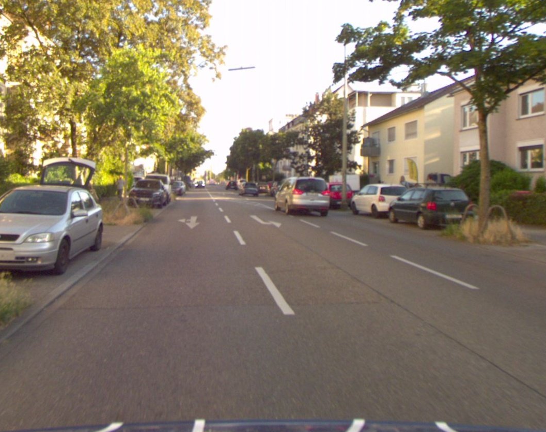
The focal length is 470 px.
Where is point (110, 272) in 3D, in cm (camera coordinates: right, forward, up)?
(-302, 833, -104)

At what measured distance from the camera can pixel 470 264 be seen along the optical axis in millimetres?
10245

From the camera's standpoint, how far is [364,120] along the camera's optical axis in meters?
58.4

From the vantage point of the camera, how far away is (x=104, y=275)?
318 inches

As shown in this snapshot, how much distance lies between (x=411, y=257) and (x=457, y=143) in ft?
86.4

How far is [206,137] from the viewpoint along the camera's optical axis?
76.0 m

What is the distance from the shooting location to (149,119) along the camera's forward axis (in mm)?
16047

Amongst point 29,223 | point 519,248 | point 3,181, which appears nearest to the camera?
point 29,223

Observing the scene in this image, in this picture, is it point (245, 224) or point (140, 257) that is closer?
point (140, 257)

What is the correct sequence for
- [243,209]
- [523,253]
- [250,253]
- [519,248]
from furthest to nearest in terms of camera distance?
[243,209] > [519,248] > [523,253] > [250,253]

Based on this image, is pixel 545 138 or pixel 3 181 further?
pixel 545 138

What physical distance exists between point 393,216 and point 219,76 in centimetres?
1461

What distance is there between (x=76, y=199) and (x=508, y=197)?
626 inches

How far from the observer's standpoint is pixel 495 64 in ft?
36.2

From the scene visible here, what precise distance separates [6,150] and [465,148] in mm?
32272

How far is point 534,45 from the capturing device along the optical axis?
1030 centimetres

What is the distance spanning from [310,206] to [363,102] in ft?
142

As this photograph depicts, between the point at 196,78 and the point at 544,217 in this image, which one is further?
the point at 196,78

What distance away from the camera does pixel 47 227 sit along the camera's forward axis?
7.36 m

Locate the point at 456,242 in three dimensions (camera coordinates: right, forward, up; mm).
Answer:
(4728, 13624, -666)

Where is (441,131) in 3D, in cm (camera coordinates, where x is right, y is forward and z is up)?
(1352, 4150, 713)

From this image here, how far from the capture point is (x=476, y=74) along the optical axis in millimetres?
13384

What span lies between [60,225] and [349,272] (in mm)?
5054
